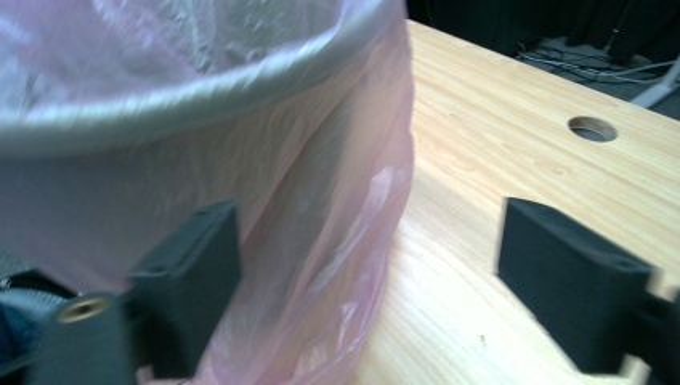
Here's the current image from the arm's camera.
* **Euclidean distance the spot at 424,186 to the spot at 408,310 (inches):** 5.1
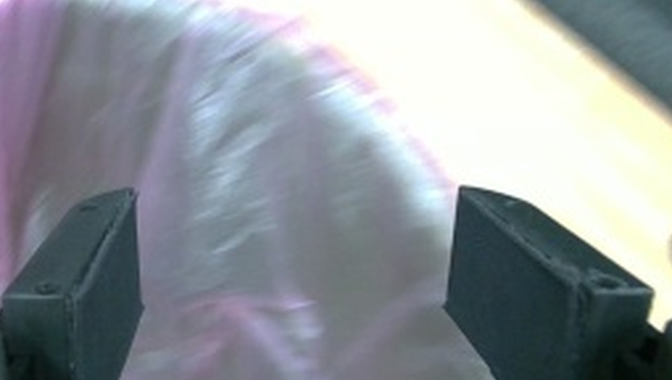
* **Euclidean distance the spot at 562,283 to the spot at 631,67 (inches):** 64.9
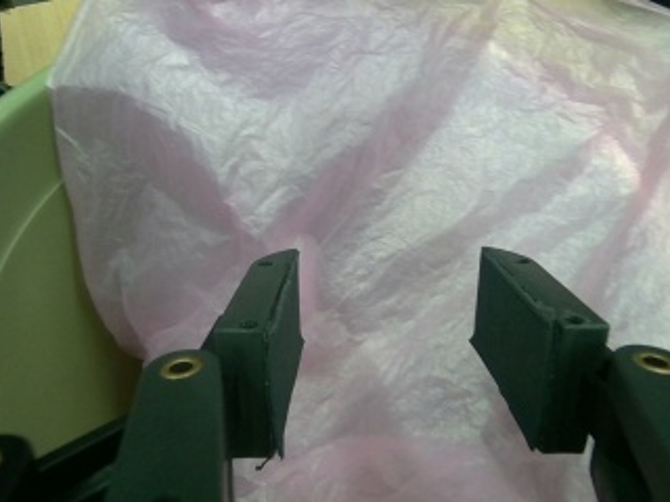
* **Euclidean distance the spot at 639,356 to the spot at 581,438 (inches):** 0.8
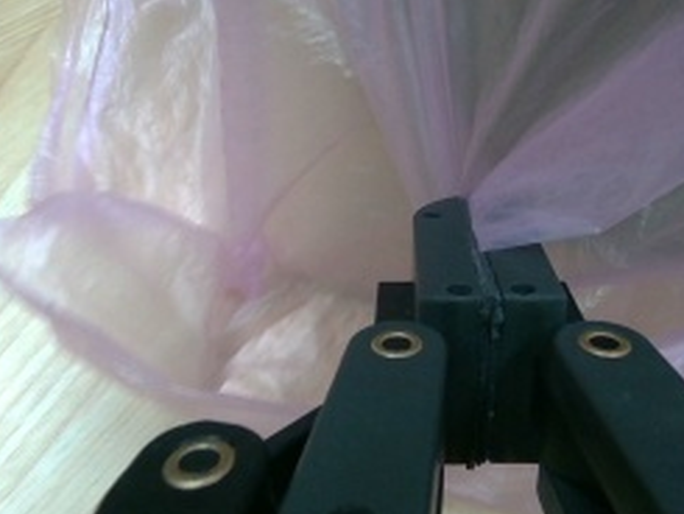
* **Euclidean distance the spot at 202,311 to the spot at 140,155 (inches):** 1.8
